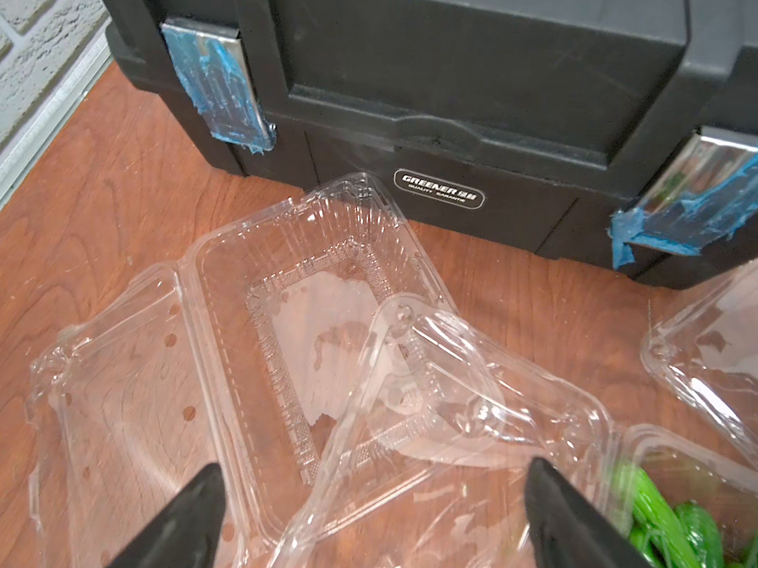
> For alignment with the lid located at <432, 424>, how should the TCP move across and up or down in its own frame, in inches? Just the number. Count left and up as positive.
[-1.2, -4.2]
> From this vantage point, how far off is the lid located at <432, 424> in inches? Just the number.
9.3
